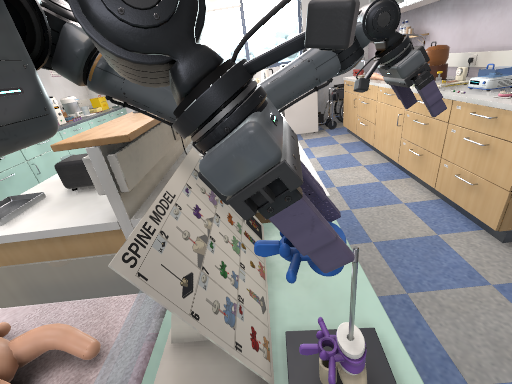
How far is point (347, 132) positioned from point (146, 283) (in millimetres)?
4427

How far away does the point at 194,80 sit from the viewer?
0.148 m

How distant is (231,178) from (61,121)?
4.004 meters

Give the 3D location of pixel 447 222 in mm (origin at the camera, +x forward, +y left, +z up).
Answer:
(1886, -1419, -226)

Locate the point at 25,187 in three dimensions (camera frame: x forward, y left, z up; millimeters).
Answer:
(2546, 2305, 45)

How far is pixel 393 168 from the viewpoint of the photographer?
281.1 centimetres

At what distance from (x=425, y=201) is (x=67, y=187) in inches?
98.01

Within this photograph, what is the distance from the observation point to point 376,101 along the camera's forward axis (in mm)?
2967

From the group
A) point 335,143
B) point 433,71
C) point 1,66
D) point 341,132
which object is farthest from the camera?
point 341,132

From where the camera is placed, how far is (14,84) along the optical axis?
317mm

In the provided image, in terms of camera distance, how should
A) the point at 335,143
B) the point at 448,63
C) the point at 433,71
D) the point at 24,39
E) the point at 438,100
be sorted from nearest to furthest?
the point at 24,39, the point at 438,100, the point at 433,71, the point at 448,63, the point at 335,143

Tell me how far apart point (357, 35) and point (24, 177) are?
10.668 ft

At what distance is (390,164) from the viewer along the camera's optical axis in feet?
9.560

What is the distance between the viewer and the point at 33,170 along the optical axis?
2.657 meters

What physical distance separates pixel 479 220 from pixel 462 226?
4.29 inches

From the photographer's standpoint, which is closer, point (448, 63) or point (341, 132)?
point (448, 63)

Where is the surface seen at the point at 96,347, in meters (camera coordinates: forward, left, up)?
(0.491, 0.307, -0.300)

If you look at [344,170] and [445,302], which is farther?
[344,170]

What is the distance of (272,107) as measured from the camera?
0.208 meters

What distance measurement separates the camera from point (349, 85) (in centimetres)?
364.3

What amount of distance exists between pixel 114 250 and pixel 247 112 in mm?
886

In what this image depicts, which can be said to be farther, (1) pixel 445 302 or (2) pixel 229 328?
(1) pixel 445 302

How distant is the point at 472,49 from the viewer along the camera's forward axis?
2.303 metres
